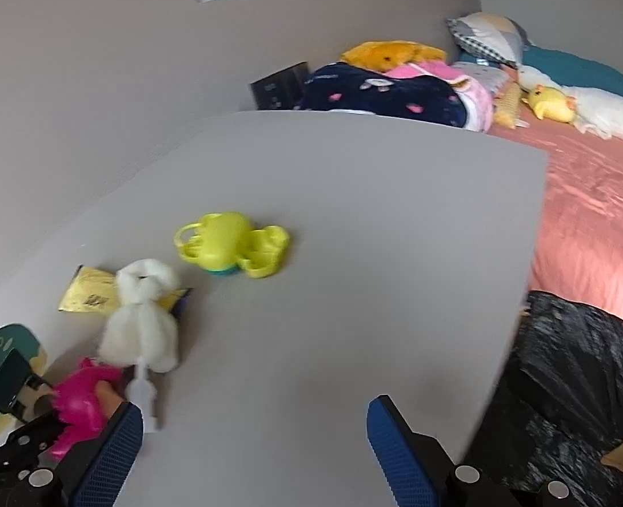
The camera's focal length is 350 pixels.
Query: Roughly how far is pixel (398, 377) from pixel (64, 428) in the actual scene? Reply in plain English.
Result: The real-world distance between pixel (398, 377) and pixel (64, 428) is approximately 19cm.
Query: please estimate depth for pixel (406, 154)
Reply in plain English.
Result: The depth of pixel (406, 154) is 34cm.
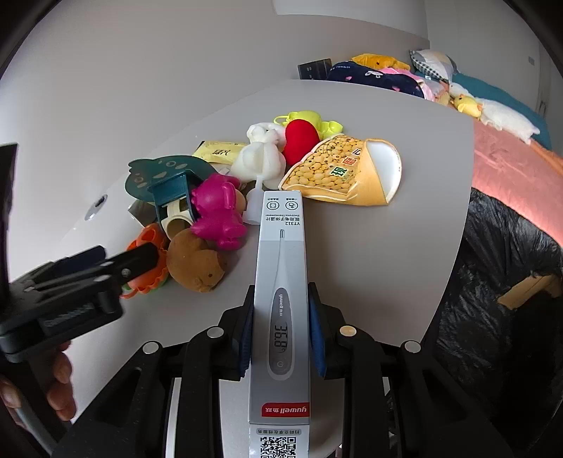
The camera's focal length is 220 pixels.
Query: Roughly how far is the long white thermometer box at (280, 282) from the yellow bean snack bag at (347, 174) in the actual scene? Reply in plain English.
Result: The real-world distance between the long white thermometer box at (280, 282) and the yellow bean snack bag at (347, 174) is approximately 10cm.
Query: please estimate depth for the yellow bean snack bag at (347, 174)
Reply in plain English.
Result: The depth of the yellow bean snack bag at (347, 174) is 16cm.
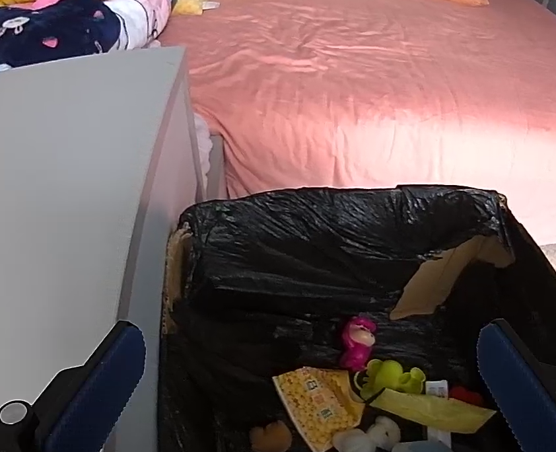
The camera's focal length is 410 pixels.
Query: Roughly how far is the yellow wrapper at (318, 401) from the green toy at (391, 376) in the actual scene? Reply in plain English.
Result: The real-world distance between the yellow wrapper at (318, 401) and the green toy at (391, 376) is approximately 9cm.
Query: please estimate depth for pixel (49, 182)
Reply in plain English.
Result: The depth of pixel (49, 182) is 25cm.
